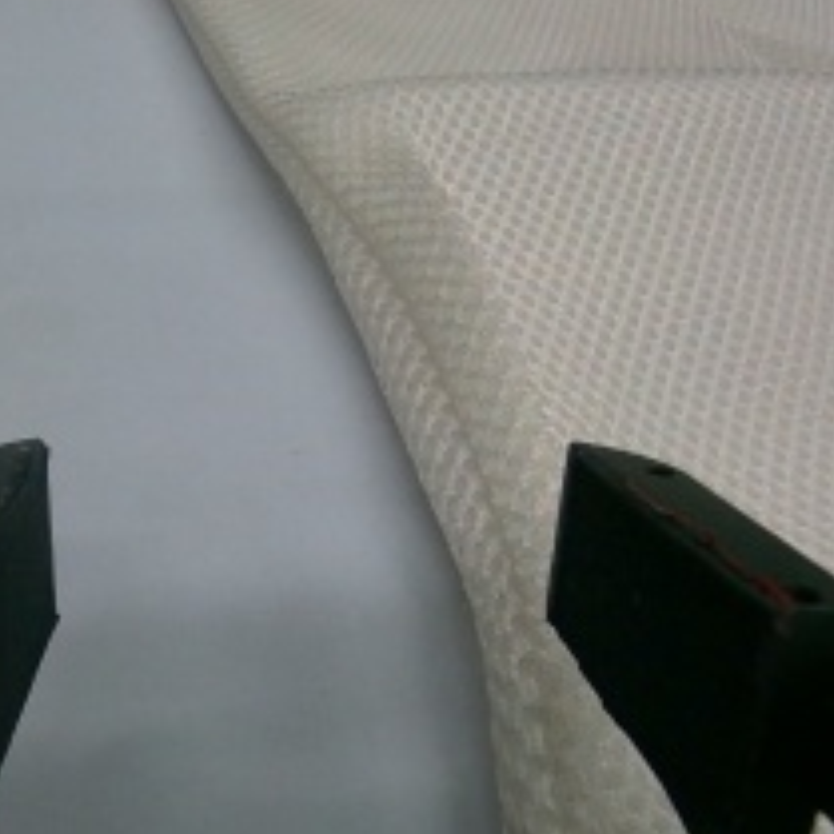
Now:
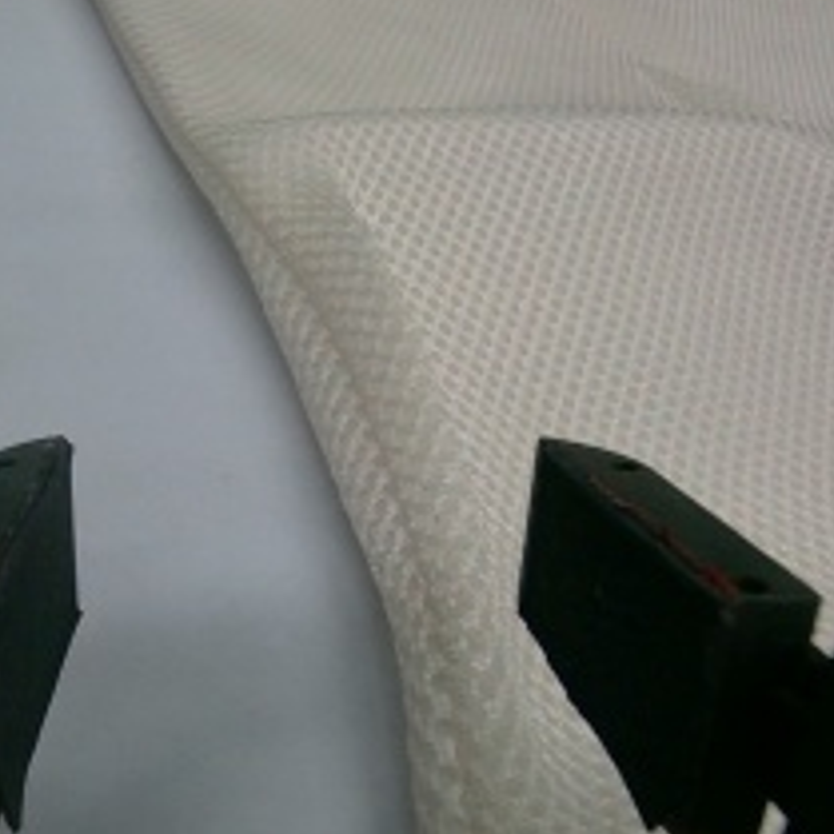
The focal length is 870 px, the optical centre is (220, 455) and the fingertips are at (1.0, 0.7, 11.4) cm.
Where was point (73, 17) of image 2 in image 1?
out of view
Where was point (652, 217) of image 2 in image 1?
[750, 183]
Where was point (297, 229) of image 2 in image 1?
[371, 197]
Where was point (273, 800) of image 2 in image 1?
[348, 785]
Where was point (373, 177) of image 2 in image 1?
[450, 144]
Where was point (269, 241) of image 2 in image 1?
[341, 210]
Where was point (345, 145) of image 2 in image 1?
[421, 111]
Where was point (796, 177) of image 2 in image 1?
out of view
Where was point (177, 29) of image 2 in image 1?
[245, 1]
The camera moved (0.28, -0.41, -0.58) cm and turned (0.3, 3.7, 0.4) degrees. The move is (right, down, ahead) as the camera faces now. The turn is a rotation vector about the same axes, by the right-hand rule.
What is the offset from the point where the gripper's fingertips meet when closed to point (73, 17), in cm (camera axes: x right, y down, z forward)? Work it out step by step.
Match in image 1: out of view, so can't triangulate
Depth ~ 27.4 cm
Right of the camera = (x - centre x) * depth / focal length = (73 - 220) * 27.4 / 870 = -4.6 cm
Down from the camera = (y - centre y) * depth / focal length = (17 - 455) * 27.4 / 870 = -13.8 cm
From the fingertips = (right, down, depth) - fingertips = (-4.6, -13.8, 27.4) - (1.0, 0.7, 11.4) = (-5.6, -14.5, 16.0) cm
Between the fingers? no
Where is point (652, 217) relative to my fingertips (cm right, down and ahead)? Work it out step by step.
Match in image 1: (750, 183)
Lens distortion: small
Without the rotation = (750, 183) rotated by (-0.3, -3.7, -0.4) degrees = (673, 194)
Disparity in y = 194 - 217 = -23 px
Pixels from centre = 194 - 455 = -261 px
Depth = (focal length * move down - pixels from centre * move ahead) / disparity = (870 * (-0.41) - (-261) * (-0.58)) / (-23) = (-356.7 - 151.38) / (-23) = -508.08 / (-23) = 22.1 cm
Right of the camera = (x - centre x) * depth / focal length = (652 - 220) * 22.1 / 870 = 11.0 cm
Down from the camera = (y - centre y) * depth / focal length = (217 - 455) * 22.1 / 870 = -6.0 cm
From the fingertips = (right, down, depth) - fingertips = (11.0, -6.0, 22.1) - (1.0, 0.7, 11.4) = (10.0, -6.7, 10.7) cm
Between the fingers? no
